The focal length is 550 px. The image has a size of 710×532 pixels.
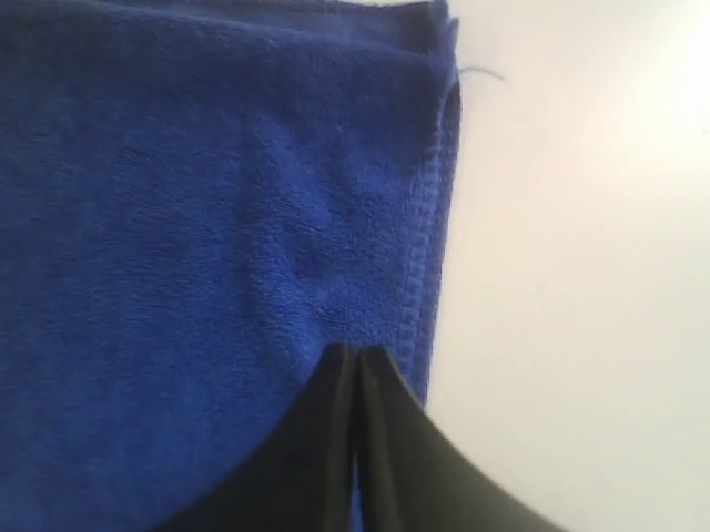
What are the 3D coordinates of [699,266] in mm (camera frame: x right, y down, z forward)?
(107, 7, 171)

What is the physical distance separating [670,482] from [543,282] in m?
0.067

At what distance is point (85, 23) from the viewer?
0.631ft

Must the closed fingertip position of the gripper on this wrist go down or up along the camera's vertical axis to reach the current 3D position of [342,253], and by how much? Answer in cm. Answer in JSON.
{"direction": "up", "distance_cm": 2.9}

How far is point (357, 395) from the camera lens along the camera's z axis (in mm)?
95

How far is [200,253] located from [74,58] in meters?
0.083

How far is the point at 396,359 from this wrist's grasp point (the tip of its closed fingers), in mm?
52

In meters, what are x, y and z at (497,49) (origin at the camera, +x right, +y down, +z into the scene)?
(0.050, -0.068, 0.193)

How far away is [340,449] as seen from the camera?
78mm

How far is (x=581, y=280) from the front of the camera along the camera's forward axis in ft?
0.570

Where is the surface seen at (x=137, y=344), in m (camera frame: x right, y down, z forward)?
(-0.068, 0.032, 0.174)

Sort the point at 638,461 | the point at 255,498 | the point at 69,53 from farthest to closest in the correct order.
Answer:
the point at 69,53, the point at 638,461, the point at 255,498

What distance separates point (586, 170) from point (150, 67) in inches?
5.96

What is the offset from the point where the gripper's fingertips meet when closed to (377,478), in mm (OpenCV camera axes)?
(4, -2, -50)

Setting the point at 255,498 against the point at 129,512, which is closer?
the point at 255,498

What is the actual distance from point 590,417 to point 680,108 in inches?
4.12

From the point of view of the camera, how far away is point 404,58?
0.617 ft

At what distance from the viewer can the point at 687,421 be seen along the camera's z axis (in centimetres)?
16.2

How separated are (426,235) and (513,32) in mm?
80

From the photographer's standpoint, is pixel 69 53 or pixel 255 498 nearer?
pixel 255 498

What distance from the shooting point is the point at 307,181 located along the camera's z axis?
182 mm

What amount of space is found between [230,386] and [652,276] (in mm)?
136

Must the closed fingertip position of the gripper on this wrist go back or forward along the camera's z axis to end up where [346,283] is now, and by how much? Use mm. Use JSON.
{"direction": "forward", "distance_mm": 56}

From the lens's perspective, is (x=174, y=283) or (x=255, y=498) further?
(x=174, y=283)

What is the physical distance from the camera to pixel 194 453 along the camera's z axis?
16.6 cm

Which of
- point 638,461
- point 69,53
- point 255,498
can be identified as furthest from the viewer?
point 69,53

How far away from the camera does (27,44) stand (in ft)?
0.636
